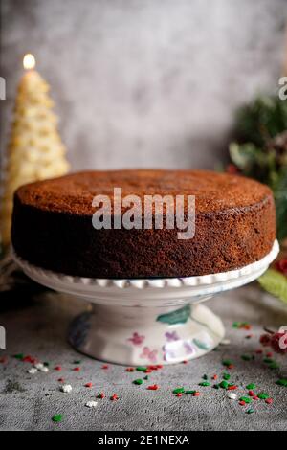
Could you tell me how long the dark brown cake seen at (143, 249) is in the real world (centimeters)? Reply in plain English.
The estimate for the length of the dark brown cake seen at (143, 249) is 21.7 centimetres.
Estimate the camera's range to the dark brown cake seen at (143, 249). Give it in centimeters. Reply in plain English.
The distance from the camera to the dark brown cake seen at (143, 249) is 71.9 centimetres.
